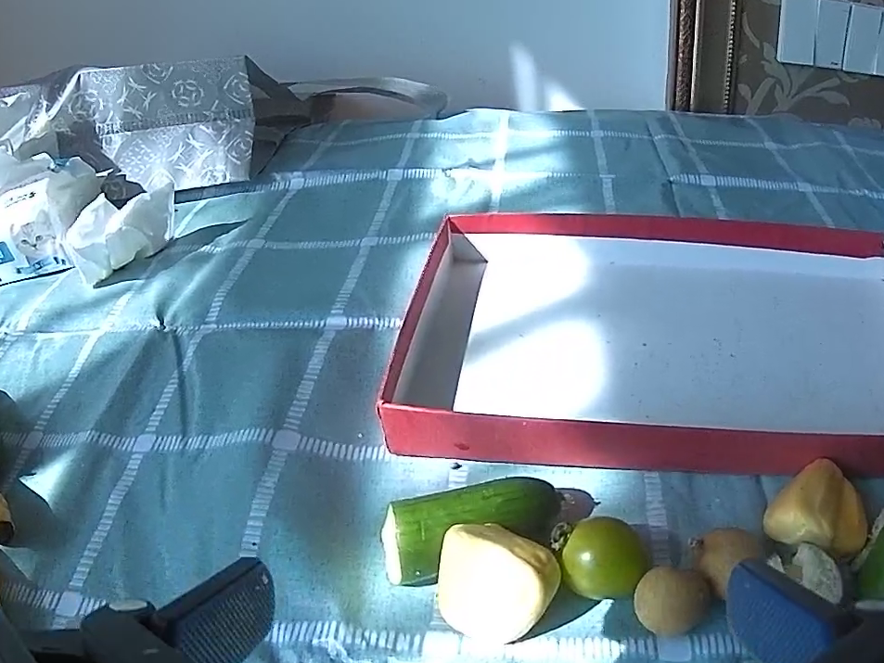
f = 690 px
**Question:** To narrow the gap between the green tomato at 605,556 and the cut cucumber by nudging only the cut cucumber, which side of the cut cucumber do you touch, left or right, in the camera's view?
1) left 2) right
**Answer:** 1

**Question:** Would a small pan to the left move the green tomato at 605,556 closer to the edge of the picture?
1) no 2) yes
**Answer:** 2

